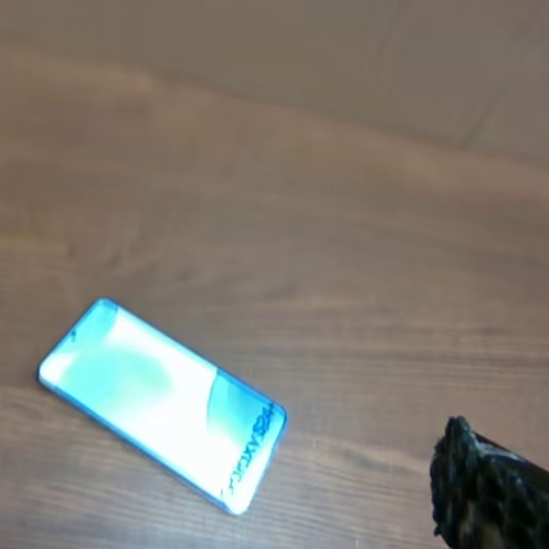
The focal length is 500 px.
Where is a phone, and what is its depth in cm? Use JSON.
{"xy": [156, 394], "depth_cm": 32.5}
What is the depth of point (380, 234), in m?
0.467
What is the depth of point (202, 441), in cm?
31.4
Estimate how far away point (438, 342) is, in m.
0.407
